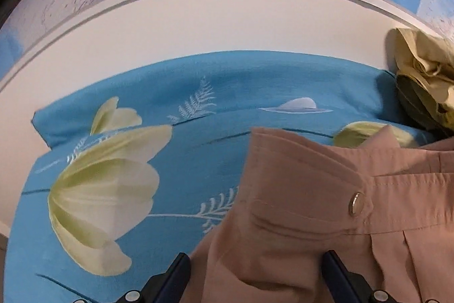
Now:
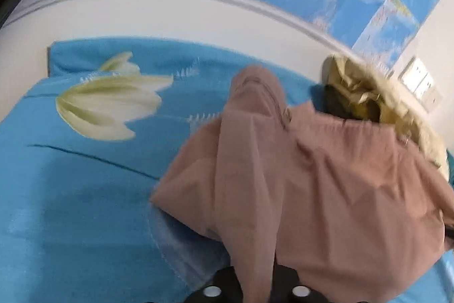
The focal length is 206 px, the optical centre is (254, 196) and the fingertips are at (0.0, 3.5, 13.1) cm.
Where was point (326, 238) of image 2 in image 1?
out of view
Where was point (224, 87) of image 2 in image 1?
[247, 122]
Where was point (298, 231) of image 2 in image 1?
out of view
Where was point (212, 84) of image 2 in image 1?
[230, 120]
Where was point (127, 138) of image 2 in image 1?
[123, 270]
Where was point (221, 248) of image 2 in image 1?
out of view
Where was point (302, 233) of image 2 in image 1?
out of view
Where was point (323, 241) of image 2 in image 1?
out of view
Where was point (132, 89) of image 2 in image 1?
[119, 166]
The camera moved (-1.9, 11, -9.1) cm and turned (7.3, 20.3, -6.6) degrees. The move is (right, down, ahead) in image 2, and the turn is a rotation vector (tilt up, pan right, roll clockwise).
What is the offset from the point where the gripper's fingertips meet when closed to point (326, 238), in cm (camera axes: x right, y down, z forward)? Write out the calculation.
Same point in image 1: out of view, so can't triangulate
Estimated depth ≈ 14.0 cm
Right of the camera ≈ 5.2 cm
Down from the camera ≈ 3.0 cm
Offset = (right, down, depth) - fingertips = (5.2, 3.0, 14.0) - (0.0, 3.5, 13.1) = (5.2, -0.5, 0.9) cm
Between the fingers? no
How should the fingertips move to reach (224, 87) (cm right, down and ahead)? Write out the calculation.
Same point in image 1: (247, 122)
Lens distortion: too large to triangulate
Estimated depth ≈ 28.7 cm
Right of the camera ≈ -4.7 cm
Down from the camera ≈ -17.0 cm
Offset = (right, down, depth) - fingertips = (-4.7, -17.0, 28.7) - (0.0, 3.5, 13.1) = (-4.7, -20.5, 15.6) cm
Between the fingers? no
